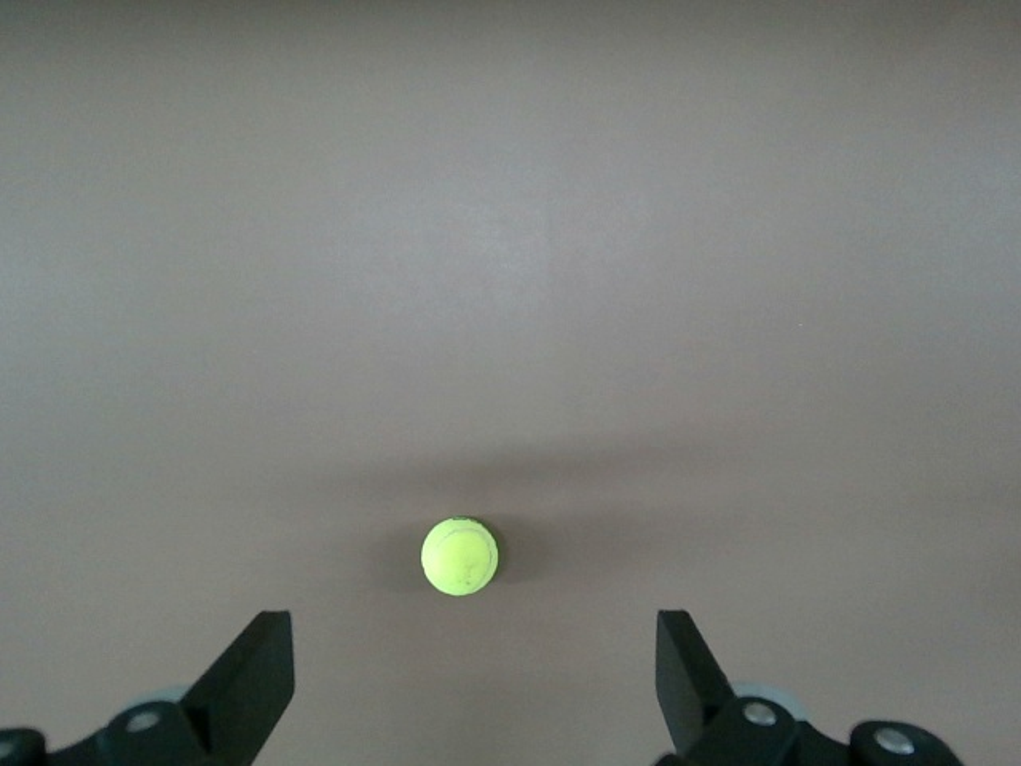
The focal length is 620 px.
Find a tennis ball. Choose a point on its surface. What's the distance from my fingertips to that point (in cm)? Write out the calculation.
Where the fingertips would meet: pixel (476, 623), depth ≈ 16.4 cm
Tennis ball: pixel (458, 549), depth ≈ 52.8 cm
Ahead = object depth - fingertip depth = 52.8 - 16.4 = 36.4 cm
Right of the fingertips ≈ -3.8 cm
Down from the fingertips ≈ 7.4 cm
Total distance = sqrt(ahead^2 + right^2 + down^2) = sqrt(36.4^2 + (-3.8)^2 + 7.4^2) = 37.3 cm
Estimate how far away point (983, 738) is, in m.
0.60
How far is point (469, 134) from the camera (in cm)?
52.9
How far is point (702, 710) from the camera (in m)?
0.11
